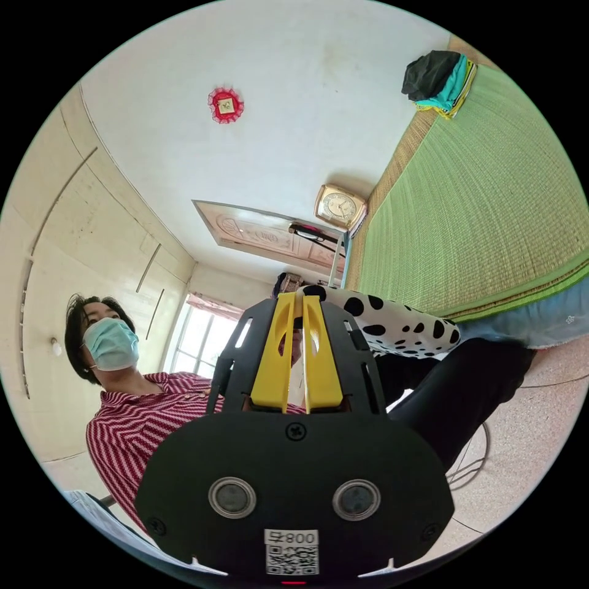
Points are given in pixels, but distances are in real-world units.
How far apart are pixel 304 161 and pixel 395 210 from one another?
1.865ft

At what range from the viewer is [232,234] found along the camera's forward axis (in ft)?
5.73

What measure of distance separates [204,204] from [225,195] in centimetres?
32.4

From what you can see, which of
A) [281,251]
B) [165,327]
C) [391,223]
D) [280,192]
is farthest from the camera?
[165,327]

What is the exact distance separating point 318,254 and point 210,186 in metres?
1.15

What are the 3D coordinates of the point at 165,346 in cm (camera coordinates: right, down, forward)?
(-217.8, 76.9, 239.9)

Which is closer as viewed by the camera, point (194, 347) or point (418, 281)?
point (418, 281)

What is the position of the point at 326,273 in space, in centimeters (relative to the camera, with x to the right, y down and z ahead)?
(38.0, -30.9, 190.0)

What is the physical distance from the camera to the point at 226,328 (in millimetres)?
2649

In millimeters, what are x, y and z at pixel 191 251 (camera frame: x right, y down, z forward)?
(-1588, -773, 2345)

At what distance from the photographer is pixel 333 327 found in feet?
0.29

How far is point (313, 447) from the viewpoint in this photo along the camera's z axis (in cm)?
4.0

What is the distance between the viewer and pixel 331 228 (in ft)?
3.84

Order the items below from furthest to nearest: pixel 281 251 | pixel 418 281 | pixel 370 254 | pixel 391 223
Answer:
pixel 281 251 → pixel 370 254 → pixel 391 223 → pixel 418 281

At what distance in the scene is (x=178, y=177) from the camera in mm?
974

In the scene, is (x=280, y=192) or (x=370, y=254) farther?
(x=280, y=192)

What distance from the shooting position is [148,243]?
160.3 cm

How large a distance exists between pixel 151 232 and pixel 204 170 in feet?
4.28

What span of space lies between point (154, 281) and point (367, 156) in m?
2.63

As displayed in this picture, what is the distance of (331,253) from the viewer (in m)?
1.56

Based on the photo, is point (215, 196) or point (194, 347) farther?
point (194, 347)

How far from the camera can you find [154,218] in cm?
155.3

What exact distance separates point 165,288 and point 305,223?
2216 millimetres
